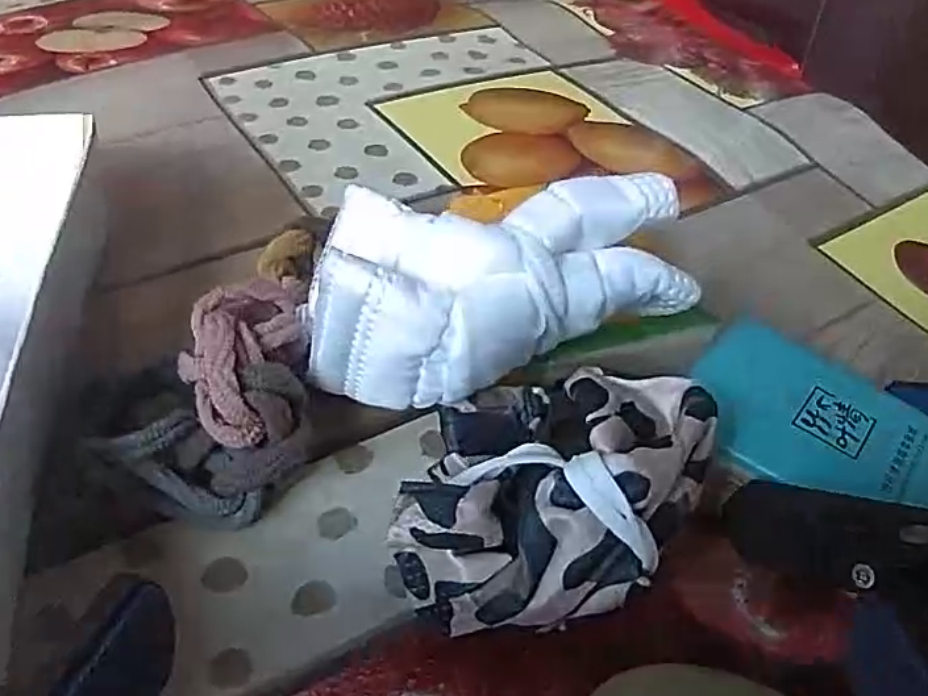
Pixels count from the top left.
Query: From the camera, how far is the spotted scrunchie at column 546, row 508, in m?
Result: 0.144 meters.
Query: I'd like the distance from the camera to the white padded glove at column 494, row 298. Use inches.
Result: 6.2 inches.
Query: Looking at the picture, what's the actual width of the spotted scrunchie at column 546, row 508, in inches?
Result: 2.4 inches.
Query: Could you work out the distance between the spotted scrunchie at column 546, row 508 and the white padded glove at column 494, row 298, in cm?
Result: 4.2 centimeters.
